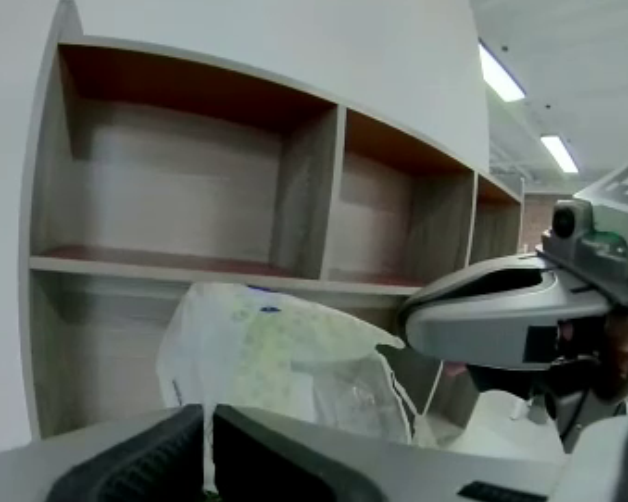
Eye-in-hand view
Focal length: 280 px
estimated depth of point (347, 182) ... 50 cm
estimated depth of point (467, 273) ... 19 cm
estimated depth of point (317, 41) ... 45 cm
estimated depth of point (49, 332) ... 20 cm
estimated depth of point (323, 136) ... 34 cm
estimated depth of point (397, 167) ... 55 cm
